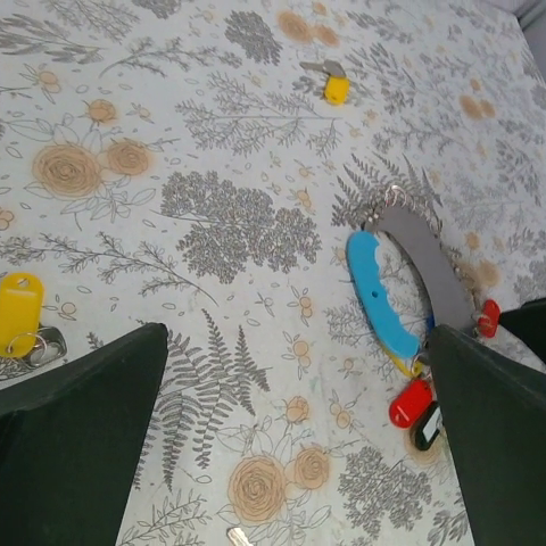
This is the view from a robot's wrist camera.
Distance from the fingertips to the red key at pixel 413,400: 238 millimeters.
